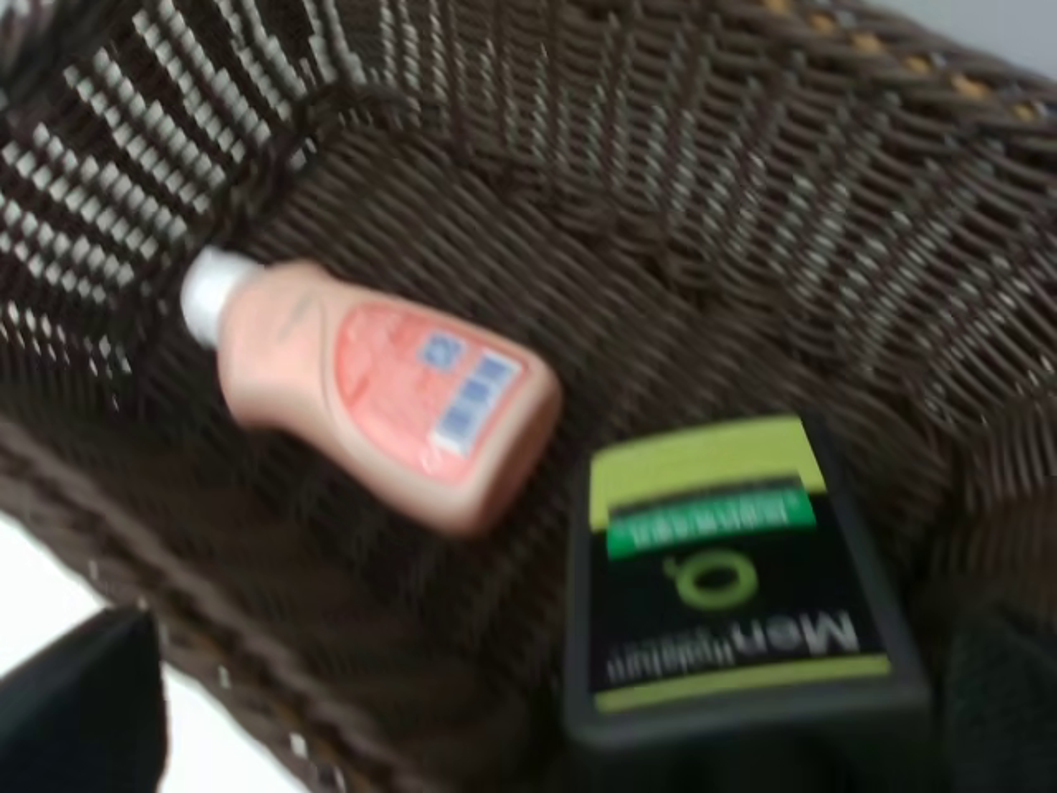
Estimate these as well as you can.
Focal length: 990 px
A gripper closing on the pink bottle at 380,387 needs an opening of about 1.8 in.
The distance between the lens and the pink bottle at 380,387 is 9.9 in.
